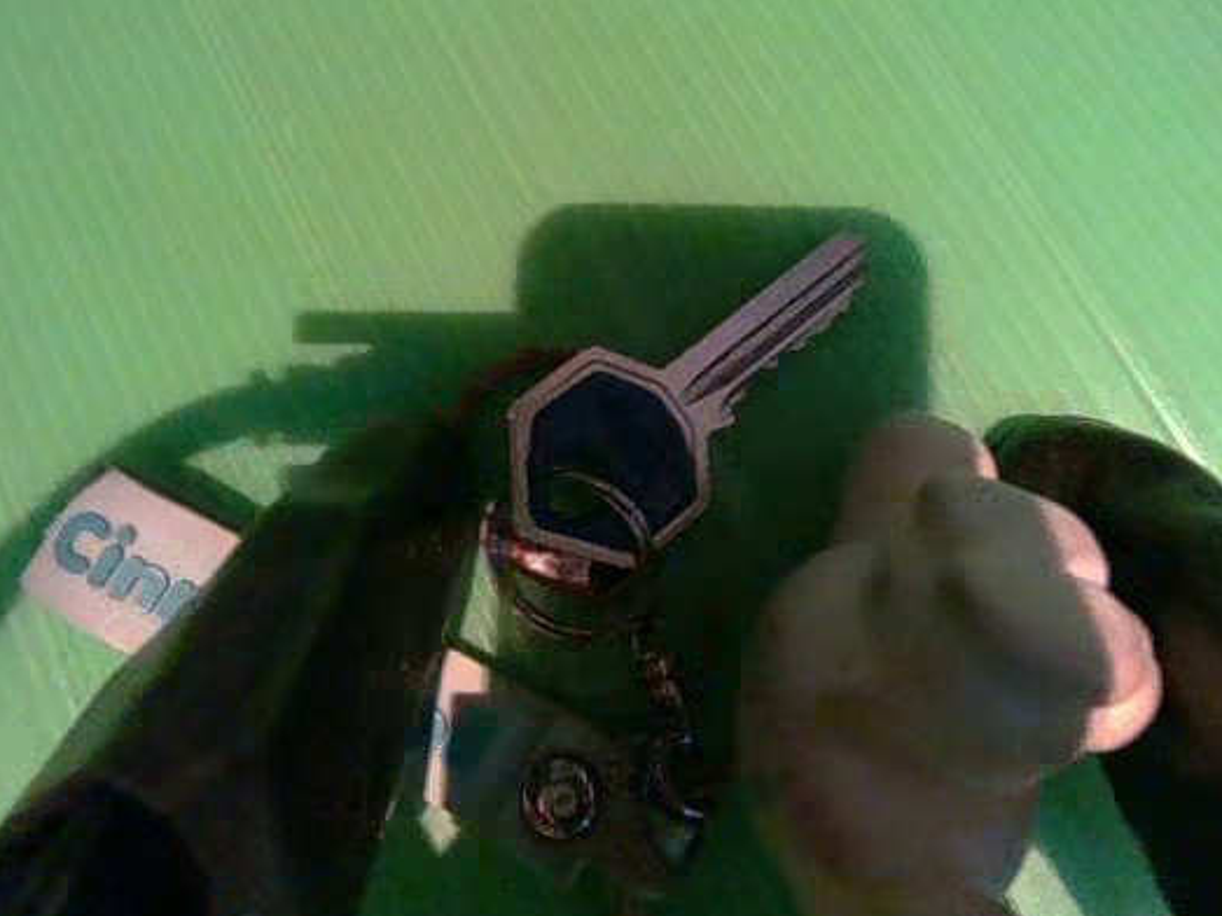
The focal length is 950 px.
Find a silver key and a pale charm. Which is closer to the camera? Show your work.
Silver key: pixel (620, 424), depth ~ 9.4 cm
Pale charm: pixel (926, 648), depth ~ 7.0 cm
Comparison: 7.0 < 9.4
Closer: pale charm
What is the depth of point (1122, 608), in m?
0.070
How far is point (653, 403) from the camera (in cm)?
9.5
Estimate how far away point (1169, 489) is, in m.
0.081
